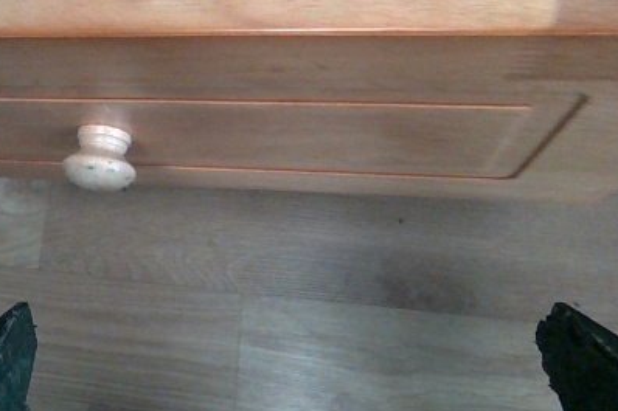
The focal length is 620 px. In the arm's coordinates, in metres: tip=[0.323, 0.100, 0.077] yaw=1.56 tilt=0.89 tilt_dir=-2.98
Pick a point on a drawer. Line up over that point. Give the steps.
Drawer: at (433, 140)
Spot straight below the gripper: (342, 388)
Error right in the image: about 0.040 m
Error up in the image: about 0.066 m
Image right, in the arm's axes = (cos(yaw), sin(yaw)) = (cos(1.56), sin(1.56)) = (0.011, 1.000)
Image up, in the arm's axes = (-sin(yaw), cos(yaw)) = (-1.000, 0.011)
Move = error right * image right + error up * image up = 0.040 * (0.011, 1.000) + 0.066 * (-1.000, 0.011) = (-0.066, 0.041) m
New position = tip + move = (0.323, 0.100) + (-0.066, 0.041) = (0.257, 0.141) m
Distance to move = sqrt((-0.066)^2 + 0.041^2) = 0.078 m
Lined up before the move (within 0.02 m)? 0.078 >= 0.02, so no
